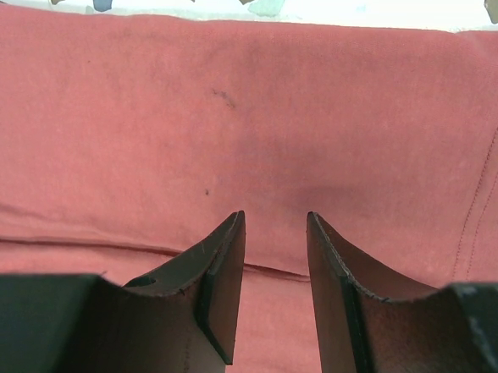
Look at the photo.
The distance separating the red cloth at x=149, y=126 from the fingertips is 9.1 centimeters.
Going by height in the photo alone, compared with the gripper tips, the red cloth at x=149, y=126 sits higher.
